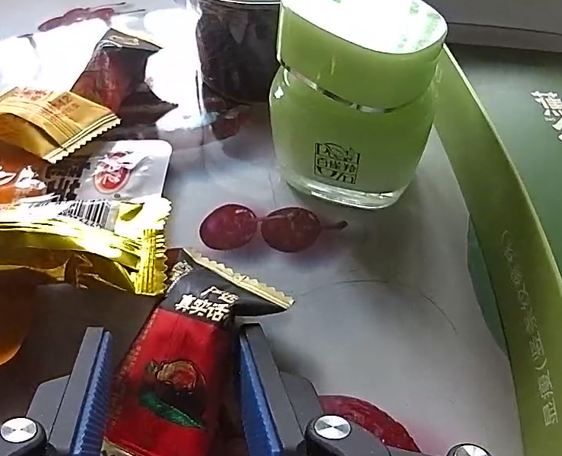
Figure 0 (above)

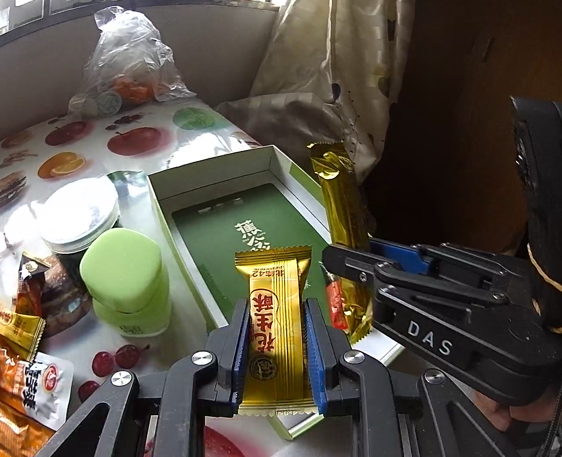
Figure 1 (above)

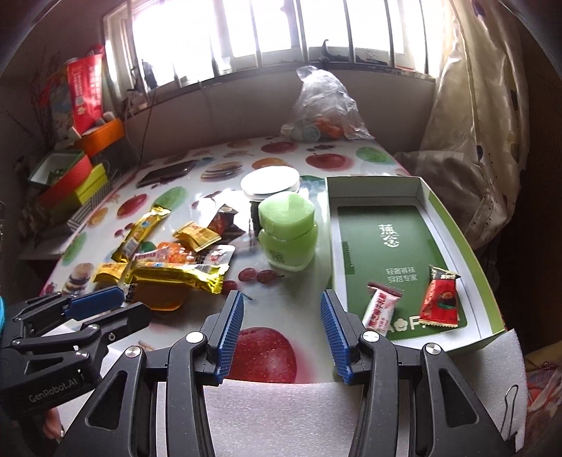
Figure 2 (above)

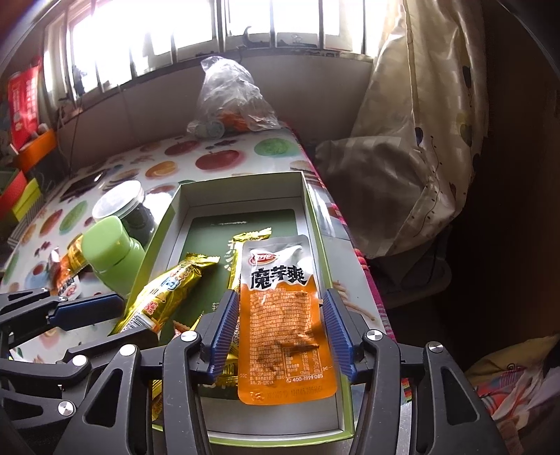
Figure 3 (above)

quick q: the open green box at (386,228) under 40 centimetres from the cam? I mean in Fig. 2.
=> Yes.
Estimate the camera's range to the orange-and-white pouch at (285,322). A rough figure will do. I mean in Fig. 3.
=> I'd say 12 centimetres.
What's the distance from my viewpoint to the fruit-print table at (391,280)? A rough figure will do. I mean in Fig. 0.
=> That's 15 centimetres.
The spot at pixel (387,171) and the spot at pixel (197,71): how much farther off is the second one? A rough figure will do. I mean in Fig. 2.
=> Looks like 15 centimetres.
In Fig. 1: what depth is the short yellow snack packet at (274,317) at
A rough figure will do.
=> It's about 11 centimetres away.
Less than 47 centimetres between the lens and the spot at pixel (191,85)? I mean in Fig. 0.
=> Yes.
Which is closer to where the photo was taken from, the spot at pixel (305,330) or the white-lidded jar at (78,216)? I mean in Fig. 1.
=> The spot at pixel (305,330) is closer.
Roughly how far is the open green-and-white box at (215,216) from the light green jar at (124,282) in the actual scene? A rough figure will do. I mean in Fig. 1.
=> The distance is about 14 centimetres.
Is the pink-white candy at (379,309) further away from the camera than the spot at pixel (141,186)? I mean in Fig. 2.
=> No.
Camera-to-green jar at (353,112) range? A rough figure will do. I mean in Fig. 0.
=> It's about 13 centimetres away.
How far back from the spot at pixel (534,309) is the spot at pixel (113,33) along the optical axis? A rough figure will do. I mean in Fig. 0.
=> Just about 8 centimetres.
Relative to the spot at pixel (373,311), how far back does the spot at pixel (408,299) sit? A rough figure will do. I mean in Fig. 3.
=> 37 centimetres behind.
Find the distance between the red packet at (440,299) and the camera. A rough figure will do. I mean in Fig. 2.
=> Estimated at 15 centimetres.
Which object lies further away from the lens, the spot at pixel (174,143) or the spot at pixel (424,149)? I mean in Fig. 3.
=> The spot at pixel (174,143), by depth.
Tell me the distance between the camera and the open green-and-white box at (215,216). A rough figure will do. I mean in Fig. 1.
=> Looks like 25 centimetres.
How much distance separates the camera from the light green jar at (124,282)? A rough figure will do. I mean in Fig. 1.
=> About 13 centimetres from the camera.
